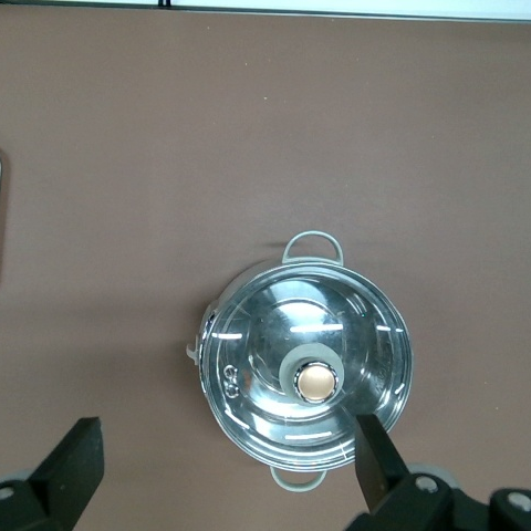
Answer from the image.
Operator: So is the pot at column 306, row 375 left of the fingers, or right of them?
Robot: right
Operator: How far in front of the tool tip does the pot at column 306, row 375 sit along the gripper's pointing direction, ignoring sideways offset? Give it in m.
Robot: 0.265
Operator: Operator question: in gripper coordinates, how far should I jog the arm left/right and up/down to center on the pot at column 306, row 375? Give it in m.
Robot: right 0.064, down 0.082
